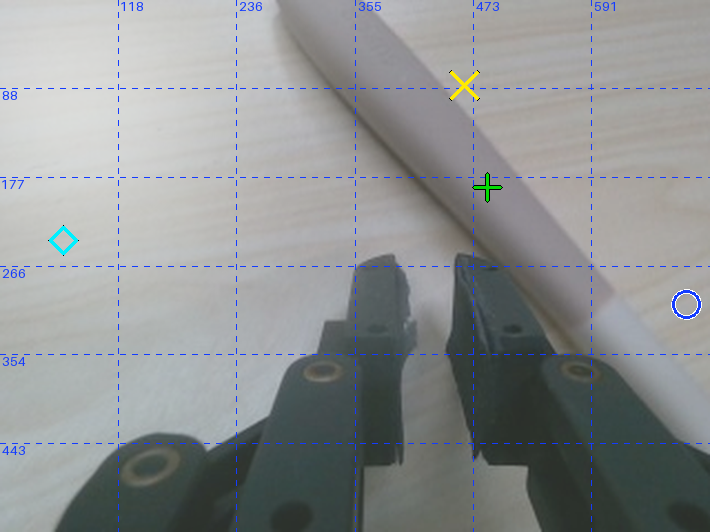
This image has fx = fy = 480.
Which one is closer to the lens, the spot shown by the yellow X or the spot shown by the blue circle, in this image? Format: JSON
{"estimate": "spot shown by the blue circle"}
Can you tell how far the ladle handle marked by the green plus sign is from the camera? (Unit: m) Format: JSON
{"estimate_m": 0.113}
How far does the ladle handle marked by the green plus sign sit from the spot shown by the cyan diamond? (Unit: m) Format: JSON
{"estimate_m": 0.100}
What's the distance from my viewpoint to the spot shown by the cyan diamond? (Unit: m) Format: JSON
{"estimate_m": 0.115}
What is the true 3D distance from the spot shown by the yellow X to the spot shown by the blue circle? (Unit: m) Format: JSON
{"estimate_m": 0.089}
